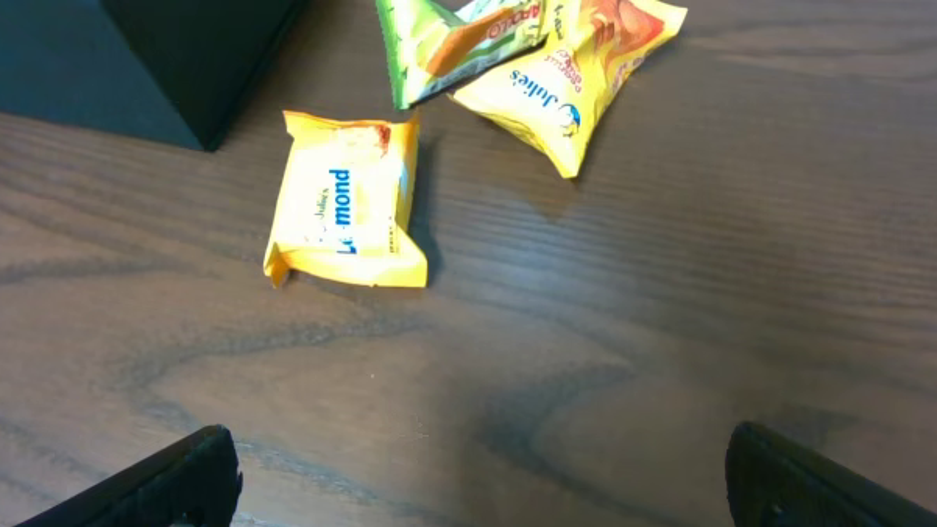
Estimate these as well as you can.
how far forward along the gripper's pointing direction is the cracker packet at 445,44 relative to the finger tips About 178 mm.
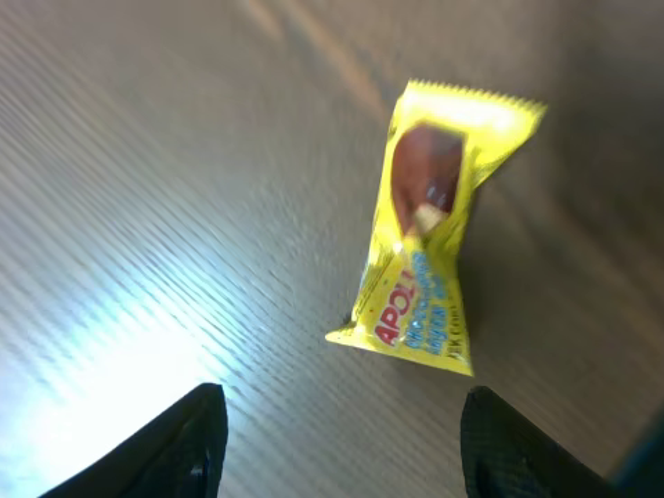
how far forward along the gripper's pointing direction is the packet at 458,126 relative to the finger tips About 99 mm.
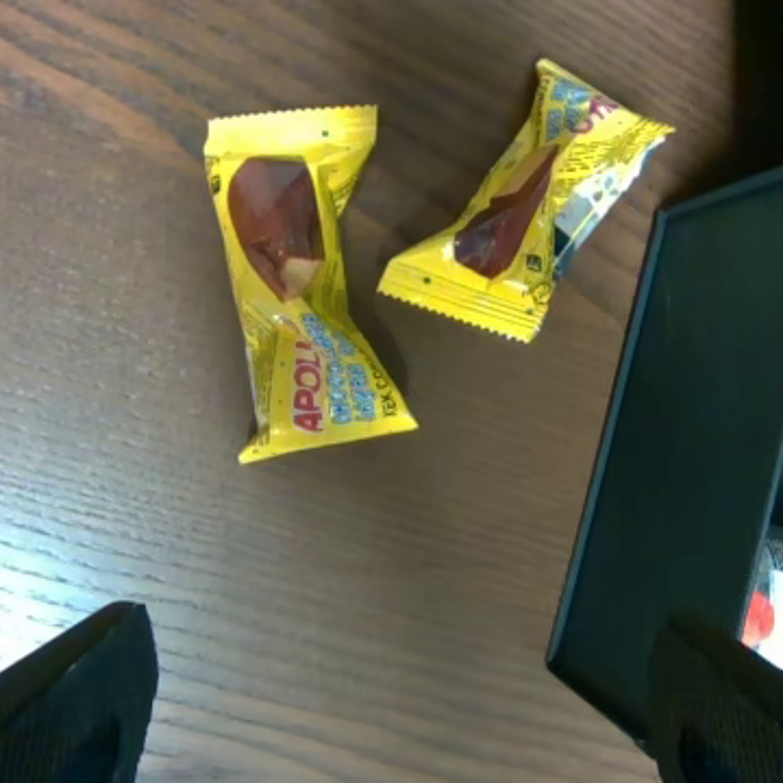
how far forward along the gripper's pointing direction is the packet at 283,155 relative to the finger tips About 151 mm.
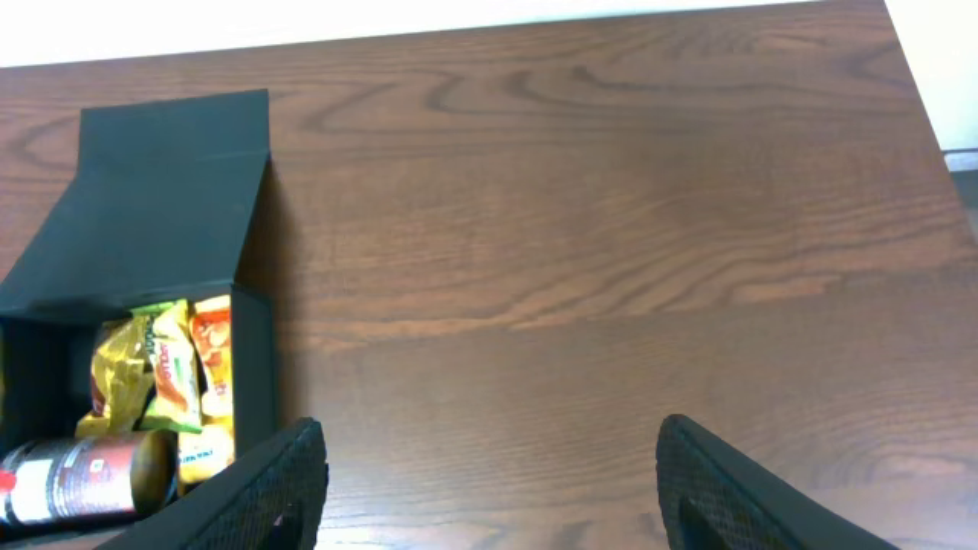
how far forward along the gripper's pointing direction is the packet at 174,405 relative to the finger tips About 265 mm.
